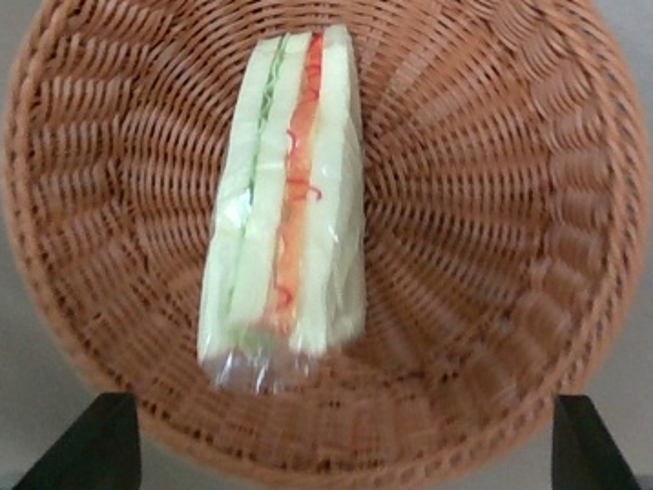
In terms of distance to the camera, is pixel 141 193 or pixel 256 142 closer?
pixel 256 142

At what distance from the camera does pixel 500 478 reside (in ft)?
1.31

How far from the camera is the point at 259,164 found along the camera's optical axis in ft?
0.92

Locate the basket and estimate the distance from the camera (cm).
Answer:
(546, 79), 30.5 cm

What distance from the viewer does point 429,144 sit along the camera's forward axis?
333mm

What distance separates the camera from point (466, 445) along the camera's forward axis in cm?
33.3

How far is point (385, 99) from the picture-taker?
331mm

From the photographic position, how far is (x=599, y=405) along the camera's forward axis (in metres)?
0.38

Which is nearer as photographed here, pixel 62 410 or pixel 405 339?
pixel 405 339

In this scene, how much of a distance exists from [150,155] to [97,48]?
0.199 feet

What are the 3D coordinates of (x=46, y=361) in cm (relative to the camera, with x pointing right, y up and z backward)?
(-16.1, -6.6, -43.7)

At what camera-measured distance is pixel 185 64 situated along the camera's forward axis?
353mm

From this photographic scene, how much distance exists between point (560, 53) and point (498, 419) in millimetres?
169

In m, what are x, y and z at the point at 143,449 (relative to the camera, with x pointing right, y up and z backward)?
(-0.106, -0.118, -0.441)

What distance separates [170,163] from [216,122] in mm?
33

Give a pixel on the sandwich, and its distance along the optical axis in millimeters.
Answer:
(289, 210), 270 millimeters

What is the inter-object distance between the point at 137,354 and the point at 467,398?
0.17 meters

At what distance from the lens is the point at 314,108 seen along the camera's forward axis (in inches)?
11.28

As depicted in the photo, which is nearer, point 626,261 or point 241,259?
point 241,259
